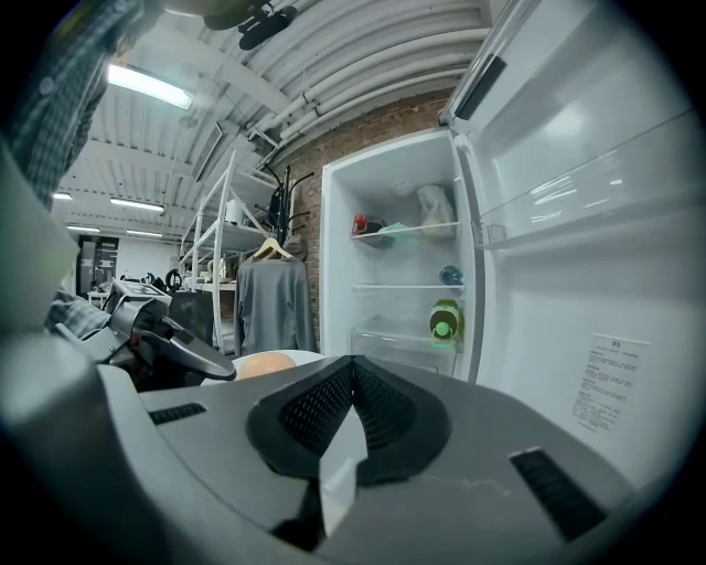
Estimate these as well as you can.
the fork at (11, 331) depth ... no fork visible
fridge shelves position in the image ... (403, 287)
